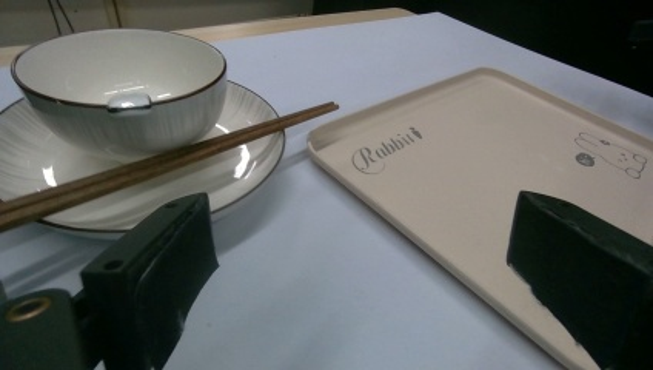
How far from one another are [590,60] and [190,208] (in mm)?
1012

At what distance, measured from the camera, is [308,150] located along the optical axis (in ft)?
0.909

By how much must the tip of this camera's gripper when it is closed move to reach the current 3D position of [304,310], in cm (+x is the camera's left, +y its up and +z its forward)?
(2.2, -6.2, 7.1)

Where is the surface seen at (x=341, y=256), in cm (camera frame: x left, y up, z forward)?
(-0.9, -4.6, 21.7)

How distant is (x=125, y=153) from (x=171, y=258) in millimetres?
153

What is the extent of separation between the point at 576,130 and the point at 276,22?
0.476 m

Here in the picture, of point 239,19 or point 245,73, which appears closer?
point 245,73

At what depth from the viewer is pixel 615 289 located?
0.211 ft

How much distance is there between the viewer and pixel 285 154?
11.12 inches

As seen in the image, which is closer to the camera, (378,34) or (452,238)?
(452,238)

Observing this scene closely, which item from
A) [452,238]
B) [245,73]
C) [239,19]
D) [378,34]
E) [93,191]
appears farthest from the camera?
[239,19]

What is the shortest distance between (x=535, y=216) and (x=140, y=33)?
0.917 feet

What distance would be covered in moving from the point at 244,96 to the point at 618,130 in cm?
45.3

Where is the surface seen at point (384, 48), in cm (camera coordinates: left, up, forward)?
(-8.7, 20.7, 50.5)

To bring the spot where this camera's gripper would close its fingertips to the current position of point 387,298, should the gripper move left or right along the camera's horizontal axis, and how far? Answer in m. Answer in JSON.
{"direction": "right", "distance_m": 0.027}

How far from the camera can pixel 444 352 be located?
18.2 centimetres

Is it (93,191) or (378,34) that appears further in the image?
(378,34)

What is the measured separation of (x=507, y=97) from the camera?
44.5 centimetres

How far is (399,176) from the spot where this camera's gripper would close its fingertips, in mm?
179

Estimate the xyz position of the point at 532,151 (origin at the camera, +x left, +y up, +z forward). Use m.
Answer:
(-0.218, 0.035, 0.353)

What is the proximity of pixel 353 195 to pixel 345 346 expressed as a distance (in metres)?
0.116

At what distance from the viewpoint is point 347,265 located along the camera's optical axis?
0.212 m

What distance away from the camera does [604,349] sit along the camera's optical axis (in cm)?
6.7

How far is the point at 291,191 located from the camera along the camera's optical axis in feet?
0.826

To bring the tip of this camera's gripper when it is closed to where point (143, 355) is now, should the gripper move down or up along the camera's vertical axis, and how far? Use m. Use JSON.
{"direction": "down", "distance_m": 0.024}

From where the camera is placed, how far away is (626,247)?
0.216 feet

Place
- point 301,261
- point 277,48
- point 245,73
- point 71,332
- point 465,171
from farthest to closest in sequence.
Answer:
point 277,48
point 245,73
point 465,171
point 301,261
point 71,332
